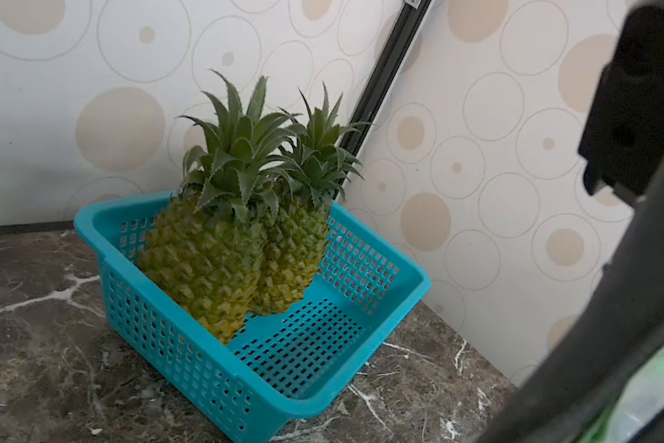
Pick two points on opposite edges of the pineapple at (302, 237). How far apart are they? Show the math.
True size ≈ 22.7 cm
Edge pixels: (286, 309), (332, 108)
Size in pixels = √((332 - 286)² + (309 - 108)²) = 206 px
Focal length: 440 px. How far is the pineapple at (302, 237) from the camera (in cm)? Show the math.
Depth = focal length × true size / size in pixels = 440 × 22.7 / 206 = 48.5 cm
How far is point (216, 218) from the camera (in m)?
0.378
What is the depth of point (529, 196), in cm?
73.7
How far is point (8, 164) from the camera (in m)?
0.464
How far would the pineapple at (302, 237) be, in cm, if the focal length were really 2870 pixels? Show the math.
Depth = focal length × true size / size in pixels = 2870 × 22.7 / 206 = 316.3 cm
